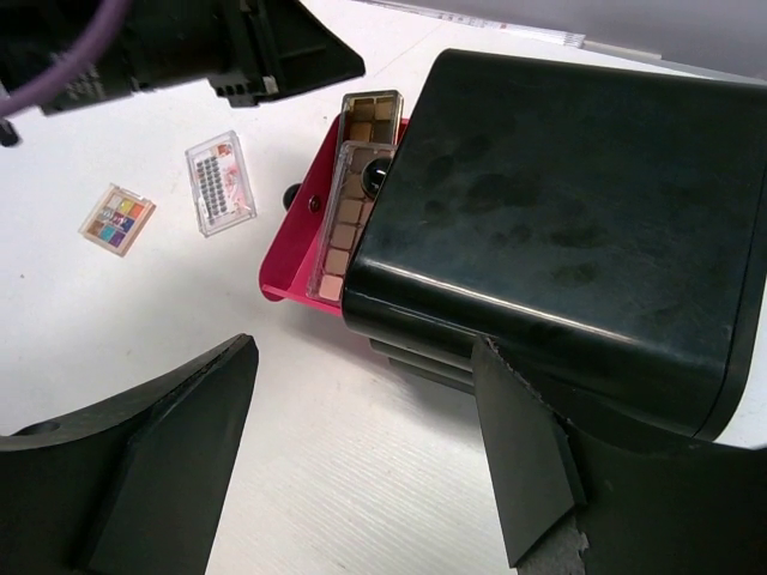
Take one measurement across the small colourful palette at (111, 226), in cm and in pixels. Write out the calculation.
Actual size ≈ 7.0 cm
Edge pixels: (100, 245), (132, 194)
Size in pixels = sqrt((132 - 100)^2 + (245 - 194)^2) = 60 px
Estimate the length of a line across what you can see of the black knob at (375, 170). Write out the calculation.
Actual size ≈ 2.6 cm
Edge pixels: (365, 194), (381, 157)
Size in pixels = sqrt((381 - 365)^2 + (194 - 157)^2) = 40 px
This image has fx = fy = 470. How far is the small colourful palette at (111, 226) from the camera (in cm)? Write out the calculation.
Depth = focal length * actual size / size in pixels = 470 * 7.0 / 60 = 54.8 cm
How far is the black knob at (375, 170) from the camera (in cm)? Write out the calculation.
Depth = focal length * actual size / size in pixels = 470 * 2.6 / 40 = 30.6 cm
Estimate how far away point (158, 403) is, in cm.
9.1
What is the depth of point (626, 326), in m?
0.208
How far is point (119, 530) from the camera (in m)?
0.073
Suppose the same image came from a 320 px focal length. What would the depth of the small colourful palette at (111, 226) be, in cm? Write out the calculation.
Depth = focal length * actual size / size in pixels = 320 * 7.0 / 60 = 37.3 cm
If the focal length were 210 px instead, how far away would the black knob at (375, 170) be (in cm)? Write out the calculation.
Depth = focal length * actual size / size in pixels = 210 * 2.6 / 40 = 13.7 cm
